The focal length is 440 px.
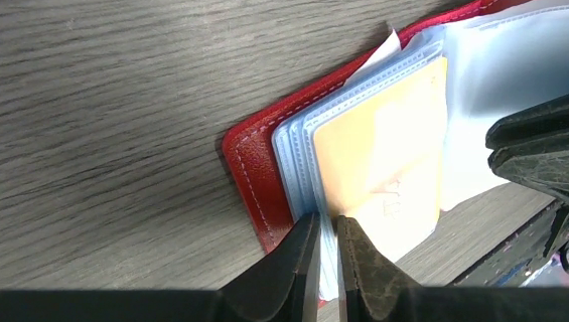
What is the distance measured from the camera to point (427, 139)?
156mm

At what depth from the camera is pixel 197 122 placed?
0.366 ft

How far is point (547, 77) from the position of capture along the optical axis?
0.532ft

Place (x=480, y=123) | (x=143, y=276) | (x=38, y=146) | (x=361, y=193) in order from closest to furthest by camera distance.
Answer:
(x=38, y=146) → (x=143, y=276) → (x=361, y=193) → (x=480, y=123)

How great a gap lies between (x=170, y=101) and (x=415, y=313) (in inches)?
3.28

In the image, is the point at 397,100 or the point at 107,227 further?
the point at 397,100

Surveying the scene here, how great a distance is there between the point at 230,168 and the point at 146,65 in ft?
0.125

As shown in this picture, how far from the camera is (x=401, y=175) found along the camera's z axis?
0.158m

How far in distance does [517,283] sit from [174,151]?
1.349 feet

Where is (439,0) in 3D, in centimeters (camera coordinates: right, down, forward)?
(5.2, -5.4, 14.2)

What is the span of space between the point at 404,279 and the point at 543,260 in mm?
422

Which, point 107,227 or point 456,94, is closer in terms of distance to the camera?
point 107,227

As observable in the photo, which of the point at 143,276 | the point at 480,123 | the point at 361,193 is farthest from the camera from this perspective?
the point at 480,123

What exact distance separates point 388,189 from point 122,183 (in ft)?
0.299

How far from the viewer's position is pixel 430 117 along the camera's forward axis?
15.0cm

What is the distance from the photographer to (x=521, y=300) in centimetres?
3.2

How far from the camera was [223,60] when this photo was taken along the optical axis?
10.7 cm

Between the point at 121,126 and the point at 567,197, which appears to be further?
the point at 567,197

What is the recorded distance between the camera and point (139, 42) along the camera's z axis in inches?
3.71

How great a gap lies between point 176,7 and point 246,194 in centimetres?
5.6

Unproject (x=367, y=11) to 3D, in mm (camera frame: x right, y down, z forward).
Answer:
(24, -44, 126)

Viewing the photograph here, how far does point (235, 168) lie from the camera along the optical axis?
0.123 meters

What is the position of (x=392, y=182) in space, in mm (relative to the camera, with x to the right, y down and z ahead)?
(40, 8, 157)
